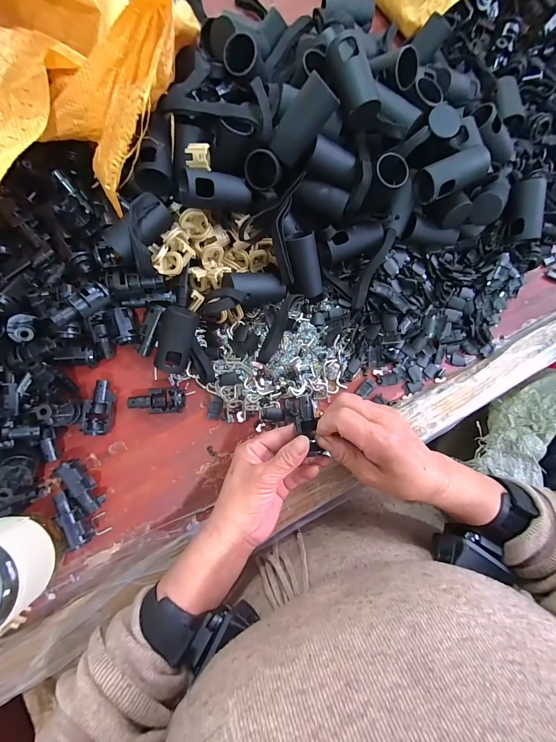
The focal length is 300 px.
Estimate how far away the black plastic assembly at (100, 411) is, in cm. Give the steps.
Edges: (104, 380), (94, 436)
Actual span ≈ 5.7 cm
Span in the image = √((104 - 94)² + (436 - 380)²) = 57 px
Distance from the camera = focal length × actual span / span in the image = 300 × 5.7 / 57 = 30.0 cm
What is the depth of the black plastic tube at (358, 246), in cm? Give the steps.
Edges: (328, 251), (384, 232)
Actual span ≈ 6.2 cm
Span in the image = √((384 - 328)² + (251 - 232)²) = 59 px
Distance from the camera = focal length × actual span / span in the image = 300 × 6.2 / 59 = 31.5 cm
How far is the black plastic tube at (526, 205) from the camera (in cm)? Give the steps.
Edges: (529, 177), (522, 241)
Actual span ≈ 7.2 cm
Span in the image = √((529 - 522)² + (241 - 177)²) = 64 px
Distance from the camera = focal length × actual span / span in the image = 300 × 7.2 / 64 = 33.8 cm
